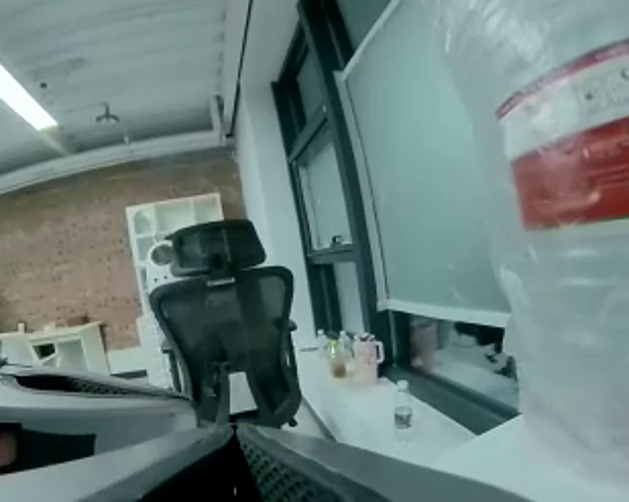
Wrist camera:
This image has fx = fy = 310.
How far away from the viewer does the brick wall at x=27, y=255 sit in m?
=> 2.68 metres.
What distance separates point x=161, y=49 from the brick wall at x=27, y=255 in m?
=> 2.88 metres.
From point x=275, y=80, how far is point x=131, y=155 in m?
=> 1.86 metres.
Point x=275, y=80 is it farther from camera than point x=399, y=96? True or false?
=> True.
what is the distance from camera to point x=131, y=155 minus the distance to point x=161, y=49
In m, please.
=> 0.99 metres.
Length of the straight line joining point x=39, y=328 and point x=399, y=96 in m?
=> 4.15 metres.
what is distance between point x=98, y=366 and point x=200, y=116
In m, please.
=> 3.13 metres.
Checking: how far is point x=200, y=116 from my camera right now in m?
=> 3.31 metres.
